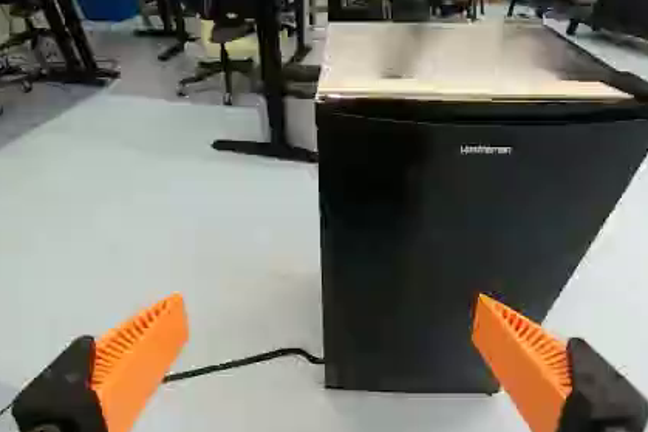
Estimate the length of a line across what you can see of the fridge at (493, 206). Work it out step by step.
Actual size ≈ 45.4 cm
Edge pixels: (320, 206), (614, 206)
Apparent size = 614 - 320 = 294 px
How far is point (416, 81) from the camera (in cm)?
52.7
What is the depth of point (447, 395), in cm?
90.9
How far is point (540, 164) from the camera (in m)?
0.52
